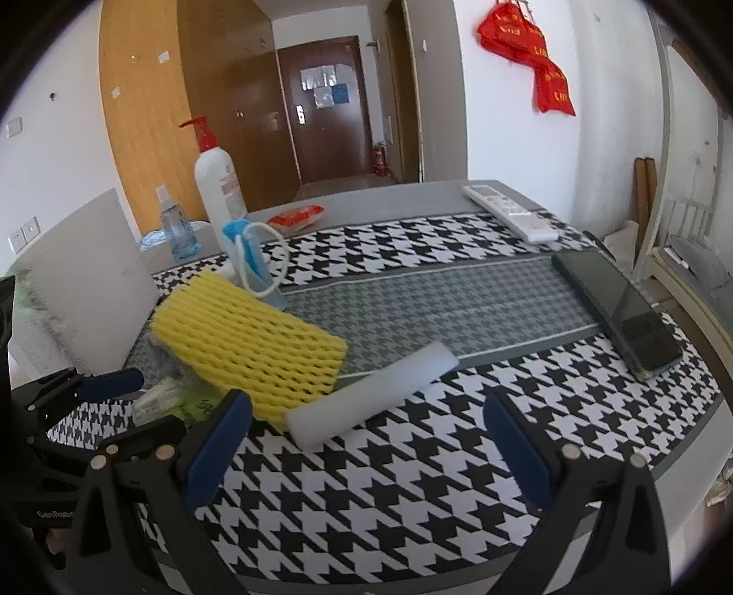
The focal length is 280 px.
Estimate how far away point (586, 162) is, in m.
1.048
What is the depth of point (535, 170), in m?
1.113
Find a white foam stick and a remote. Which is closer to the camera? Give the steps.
White foam stick: at (371, 393), depth: about 15.2 cm
Remote: at (508, 213), depth: about 29.9 cm
Comparison: 15.2 < 29.9
Closer to the camera: white foam stick
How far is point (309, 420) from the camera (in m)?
0.135
